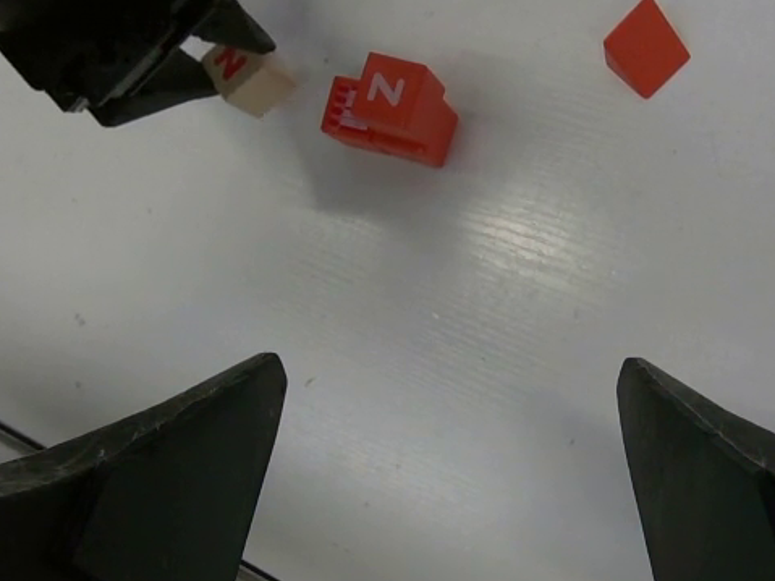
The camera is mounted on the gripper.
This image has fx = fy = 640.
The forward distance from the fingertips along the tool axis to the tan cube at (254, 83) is 21 centimeters.
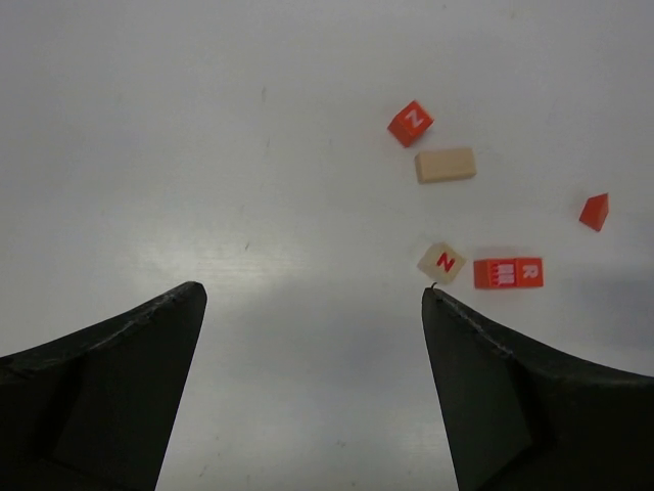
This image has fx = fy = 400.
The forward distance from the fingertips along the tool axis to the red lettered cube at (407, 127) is 26 centimeters.
